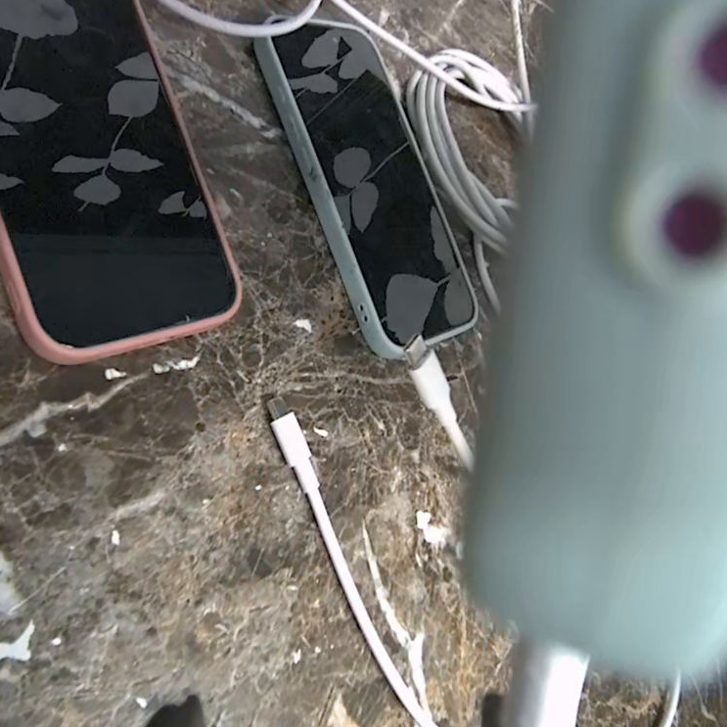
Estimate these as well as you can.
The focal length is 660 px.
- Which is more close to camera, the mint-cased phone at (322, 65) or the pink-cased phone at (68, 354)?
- Between the mint-cased phone at (322, 65) and the pink-cased phone at (68, 354), the lens is nearest to the pink-cased phone.
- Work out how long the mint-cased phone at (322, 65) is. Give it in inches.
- Based on the photo, the length of the mint-cased phone at (322, 65) is estimated at 5.8 in.
